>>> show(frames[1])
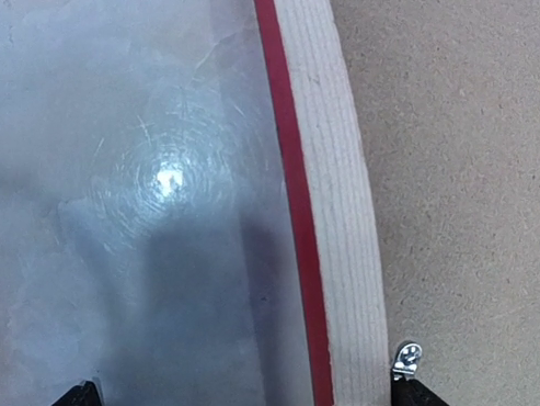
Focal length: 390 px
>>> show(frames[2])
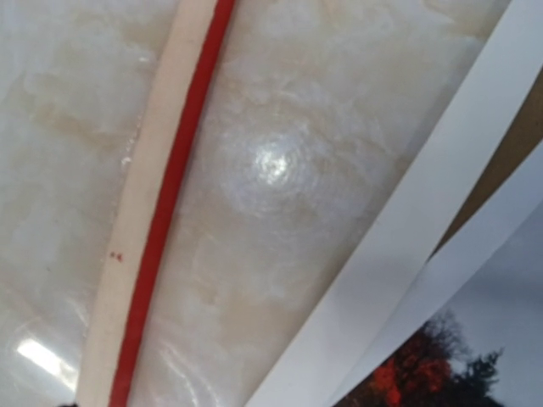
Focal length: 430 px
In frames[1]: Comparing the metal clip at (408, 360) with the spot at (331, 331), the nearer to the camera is the spot at (331, 331).
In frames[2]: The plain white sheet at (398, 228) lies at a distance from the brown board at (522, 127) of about 2.7 inches.
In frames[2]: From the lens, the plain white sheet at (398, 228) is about 6.5 inches away.
